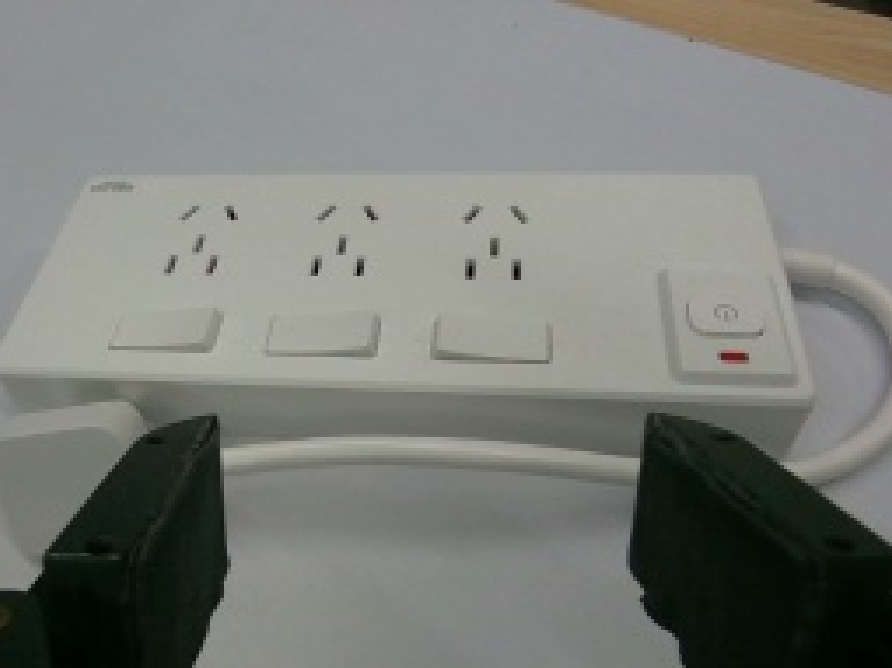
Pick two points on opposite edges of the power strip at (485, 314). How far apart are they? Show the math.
True size ≈ 21.0 cm
Endpoints: (19, 314), (792, 314)
Size in pixels = 792 - 19 = 773 px
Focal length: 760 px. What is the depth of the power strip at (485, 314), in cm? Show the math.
Distance from the camera = focal length × true size / size in pixels = 760 × 21.0 / 773 = 20.6 cm
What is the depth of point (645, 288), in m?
0.202
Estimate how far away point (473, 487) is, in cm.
20.0
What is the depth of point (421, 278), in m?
0.211
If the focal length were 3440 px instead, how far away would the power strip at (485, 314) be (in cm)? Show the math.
Distance from the camera = focal length × true size / size in pixels = 3440 × 21.0 / 773 = 93.5 cm
